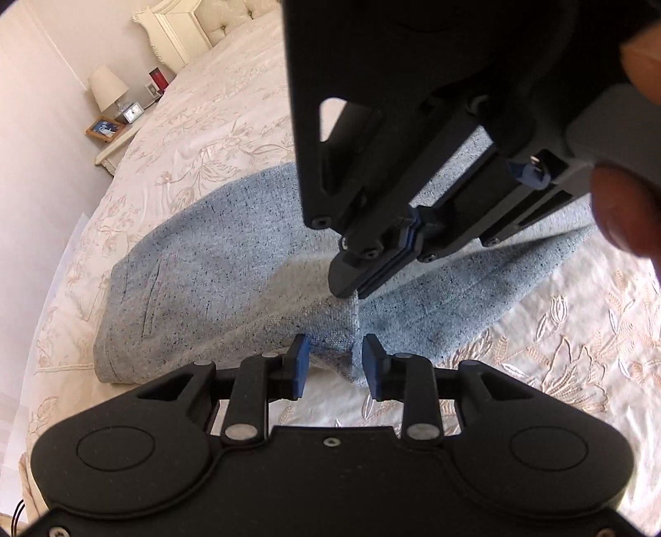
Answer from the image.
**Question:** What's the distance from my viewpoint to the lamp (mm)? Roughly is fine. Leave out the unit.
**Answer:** 1117

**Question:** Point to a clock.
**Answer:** (133,112)

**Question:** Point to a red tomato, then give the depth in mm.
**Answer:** can't see any red tomato

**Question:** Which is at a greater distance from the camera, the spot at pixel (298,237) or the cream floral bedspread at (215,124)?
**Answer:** cream floral bedspread at (215,124)

